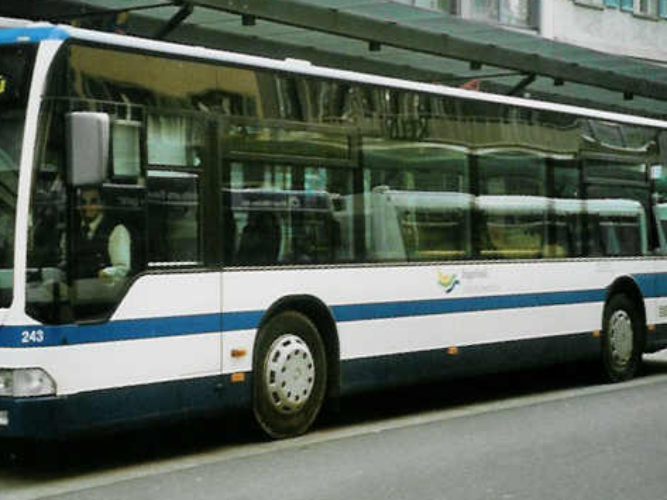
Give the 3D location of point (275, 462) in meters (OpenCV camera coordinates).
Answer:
(-0.38, 1.40, 9.56)

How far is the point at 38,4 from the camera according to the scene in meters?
14.0

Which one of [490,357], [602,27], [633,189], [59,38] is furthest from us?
[602,27]

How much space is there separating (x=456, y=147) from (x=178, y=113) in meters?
3.67

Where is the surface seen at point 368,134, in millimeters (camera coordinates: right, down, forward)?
(284, -933, 11680)

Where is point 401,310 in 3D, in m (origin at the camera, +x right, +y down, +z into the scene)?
(0.55, 0.50, 11.94)

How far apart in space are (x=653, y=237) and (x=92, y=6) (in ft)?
21.4

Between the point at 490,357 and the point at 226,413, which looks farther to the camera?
the point at 490,357

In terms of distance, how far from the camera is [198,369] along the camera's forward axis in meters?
9.78

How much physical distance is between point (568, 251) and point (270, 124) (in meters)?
4.81

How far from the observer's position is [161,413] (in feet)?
31.1

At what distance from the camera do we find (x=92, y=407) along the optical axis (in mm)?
8909

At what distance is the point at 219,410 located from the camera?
1000 cm

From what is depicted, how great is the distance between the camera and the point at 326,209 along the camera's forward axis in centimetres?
1116

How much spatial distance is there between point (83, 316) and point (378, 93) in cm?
397

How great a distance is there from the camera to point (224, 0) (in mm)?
14020

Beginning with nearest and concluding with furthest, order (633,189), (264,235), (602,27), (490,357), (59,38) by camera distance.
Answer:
(59,38), (264,235), (490,357), (633,189), (602,27)

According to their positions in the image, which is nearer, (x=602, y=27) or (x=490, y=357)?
(x=490, y=357)

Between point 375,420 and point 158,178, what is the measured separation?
11.5 feet

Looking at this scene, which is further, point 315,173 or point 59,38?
point 315,173

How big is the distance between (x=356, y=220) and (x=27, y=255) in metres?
3.54

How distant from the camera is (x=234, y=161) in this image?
10.3m

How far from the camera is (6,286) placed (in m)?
8.61
